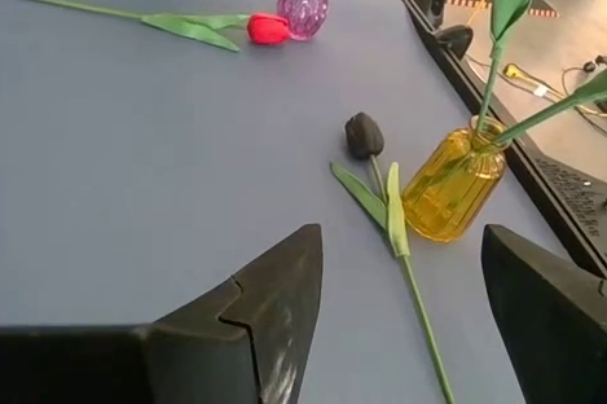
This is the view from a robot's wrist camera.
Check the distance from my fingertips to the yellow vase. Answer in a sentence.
That's about 24.0 centimetres.
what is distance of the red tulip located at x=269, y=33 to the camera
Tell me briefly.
About 48.3 centimetres from the camera.
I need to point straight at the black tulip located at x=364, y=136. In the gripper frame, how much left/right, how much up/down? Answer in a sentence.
The gripper should go 1.3 centimetres left and 5.2 centimetres down.
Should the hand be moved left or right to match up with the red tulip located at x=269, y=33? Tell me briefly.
Easy: left.
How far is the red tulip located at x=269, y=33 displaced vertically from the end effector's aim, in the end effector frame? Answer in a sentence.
Offset is 3.8 centimetres up.
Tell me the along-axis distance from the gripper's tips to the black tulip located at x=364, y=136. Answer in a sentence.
I'd say 28.9 centimetres.
